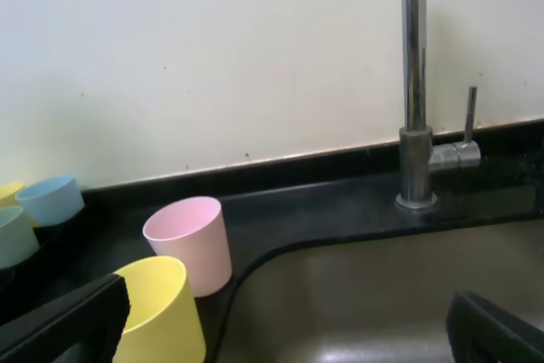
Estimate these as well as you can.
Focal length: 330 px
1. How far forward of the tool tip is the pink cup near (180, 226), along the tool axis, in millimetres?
224 millimetres
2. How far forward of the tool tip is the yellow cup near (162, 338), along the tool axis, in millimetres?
75 millimetres
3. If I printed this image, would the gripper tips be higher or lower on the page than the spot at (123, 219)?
lower
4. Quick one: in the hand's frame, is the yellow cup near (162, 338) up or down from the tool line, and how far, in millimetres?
121 millimetres down
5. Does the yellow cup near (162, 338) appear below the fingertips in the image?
yes
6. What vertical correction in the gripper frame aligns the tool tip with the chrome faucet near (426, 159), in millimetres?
84 millimetres down
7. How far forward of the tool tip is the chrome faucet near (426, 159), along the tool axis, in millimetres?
293 millimetres
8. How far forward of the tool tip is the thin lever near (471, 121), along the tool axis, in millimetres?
308 millimetres
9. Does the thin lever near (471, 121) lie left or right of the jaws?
right
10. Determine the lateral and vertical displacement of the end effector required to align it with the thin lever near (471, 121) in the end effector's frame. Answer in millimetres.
210 millimetres right, 40 millimetres down
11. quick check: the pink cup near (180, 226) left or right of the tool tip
left
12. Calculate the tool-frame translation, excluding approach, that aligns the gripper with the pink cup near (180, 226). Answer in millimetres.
121 millimetres left, 134 millimetres down
